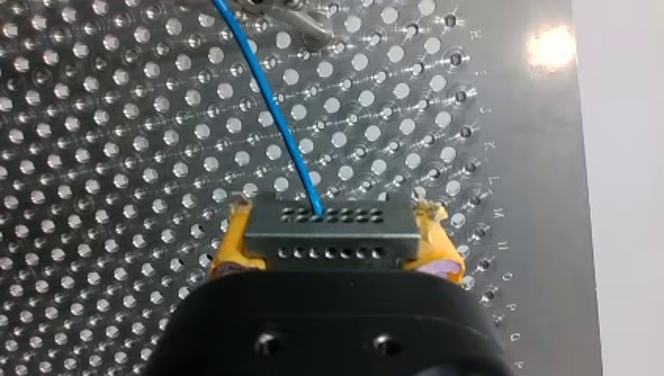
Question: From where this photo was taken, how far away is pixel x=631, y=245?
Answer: 283 millimeters

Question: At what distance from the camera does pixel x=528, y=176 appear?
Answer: 268 millimeters

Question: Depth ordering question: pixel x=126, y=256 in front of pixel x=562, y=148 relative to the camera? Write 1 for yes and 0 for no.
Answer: 0

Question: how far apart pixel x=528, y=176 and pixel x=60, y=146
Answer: 285 millimeters

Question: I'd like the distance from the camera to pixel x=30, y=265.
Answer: 321 millimeters

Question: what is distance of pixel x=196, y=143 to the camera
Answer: 285 millimeters

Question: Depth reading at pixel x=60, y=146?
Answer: 296 millimeters

